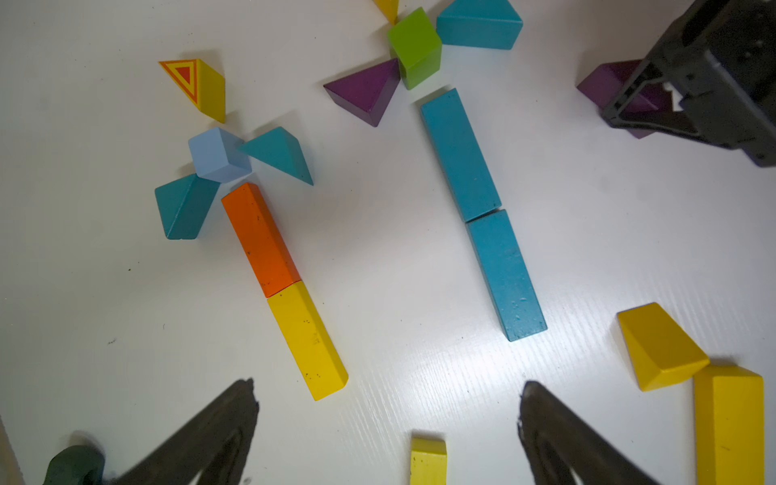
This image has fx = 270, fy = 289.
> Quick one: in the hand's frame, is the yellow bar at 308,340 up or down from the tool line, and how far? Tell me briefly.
Move the gripper 8 centimeters down.
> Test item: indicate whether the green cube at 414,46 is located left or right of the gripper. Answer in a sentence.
In the photo, the green cube at 414,46 is found to the right of the gripper.
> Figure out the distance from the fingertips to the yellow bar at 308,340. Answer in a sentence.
The separation between the fingertips and the yellow bar at 308,340 measures 15 centimeters.
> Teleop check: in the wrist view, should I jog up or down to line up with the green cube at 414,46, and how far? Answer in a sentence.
In the wrist view, the vertical jog that puts the tool tip in line with the green cube at 414,46 is 12 centimeters up.
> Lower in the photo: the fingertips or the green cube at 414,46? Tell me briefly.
In the photo, the fingertips appear lower than the green cube at 414,46.
